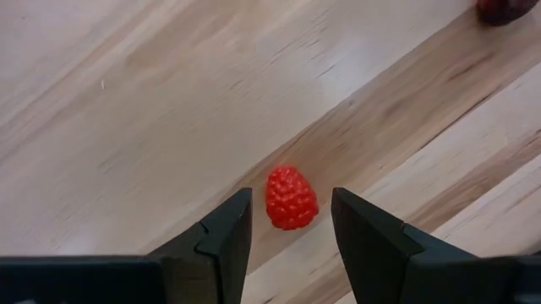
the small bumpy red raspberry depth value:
12 cm
